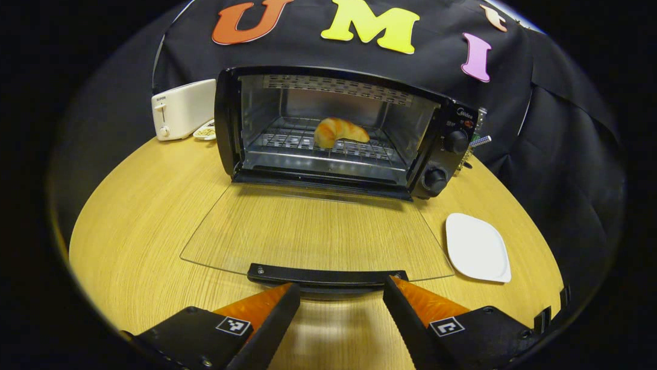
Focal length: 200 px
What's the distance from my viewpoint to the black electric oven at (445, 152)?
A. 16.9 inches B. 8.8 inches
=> B.
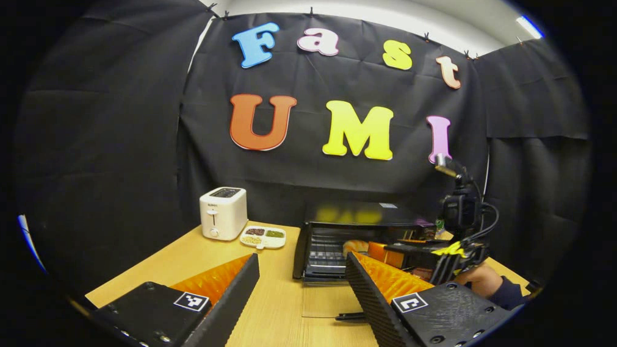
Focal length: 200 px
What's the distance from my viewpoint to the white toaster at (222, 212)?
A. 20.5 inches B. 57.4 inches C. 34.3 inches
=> A.
